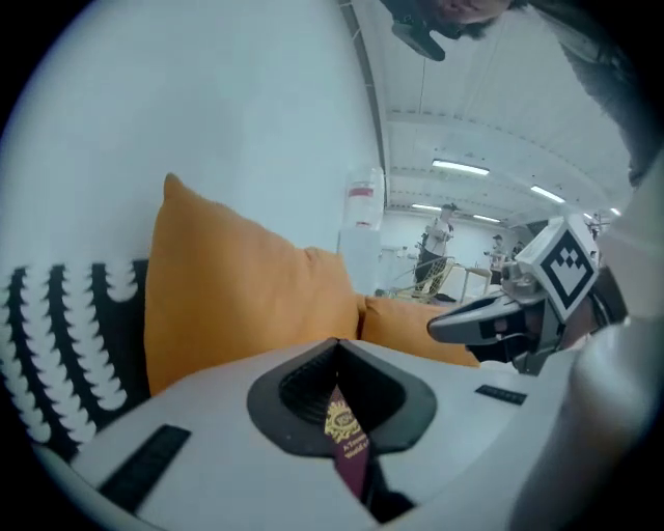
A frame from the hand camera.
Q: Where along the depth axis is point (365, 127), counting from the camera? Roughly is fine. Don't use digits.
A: fifty-seven inches
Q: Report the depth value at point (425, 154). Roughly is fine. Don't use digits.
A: ninety-eight inches
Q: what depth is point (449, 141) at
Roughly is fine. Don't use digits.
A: seventy-six inches
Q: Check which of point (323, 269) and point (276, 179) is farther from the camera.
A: point (276, 179)
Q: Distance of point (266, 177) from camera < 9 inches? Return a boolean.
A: false
